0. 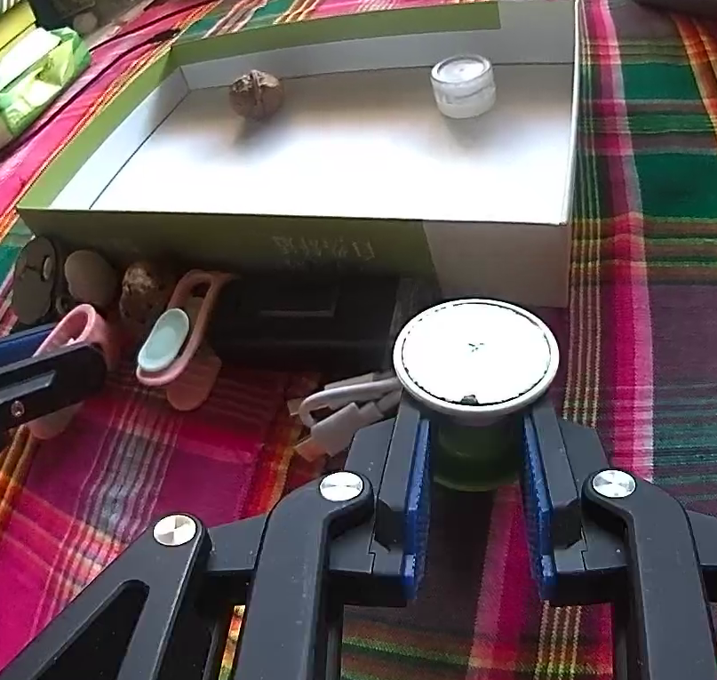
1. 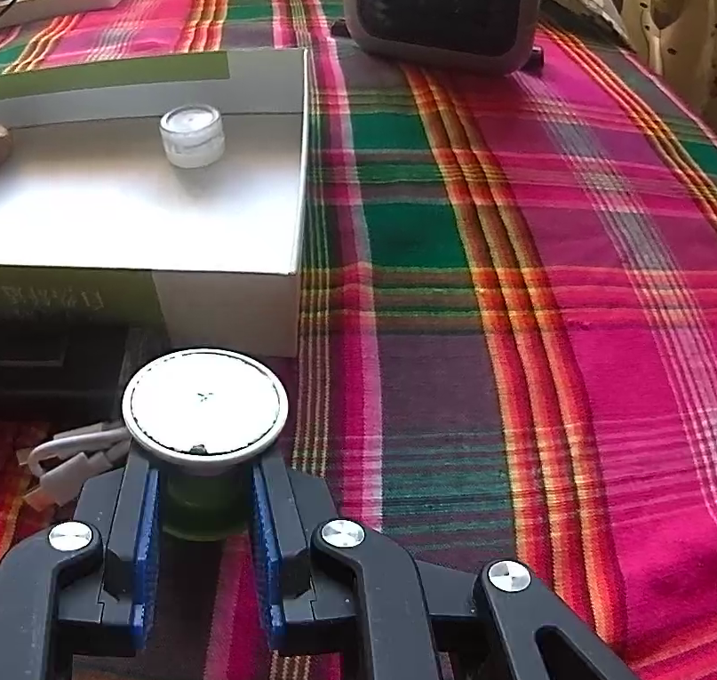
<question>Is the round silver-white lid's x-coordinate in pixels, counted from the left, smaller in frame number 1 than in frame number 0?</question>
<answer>Yes</answer>
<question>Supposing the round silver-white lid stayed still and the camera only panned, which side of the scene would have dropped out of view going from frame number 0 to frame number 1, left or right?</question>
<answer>Left</answer>
